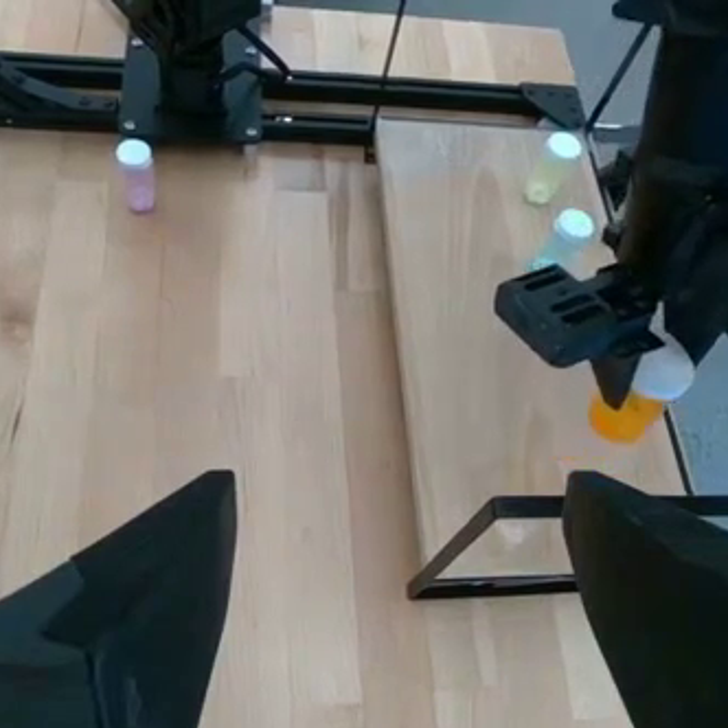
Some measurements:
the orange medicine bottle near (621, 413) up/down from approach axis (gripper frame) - Down: 10.7 centimeters.
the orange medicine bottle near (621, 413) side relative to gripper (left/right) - Right.
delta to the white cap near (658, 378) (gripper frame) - Right: 17.1 centimeters, down: 7.6 centimeters, forward: 26.8 centimeters.
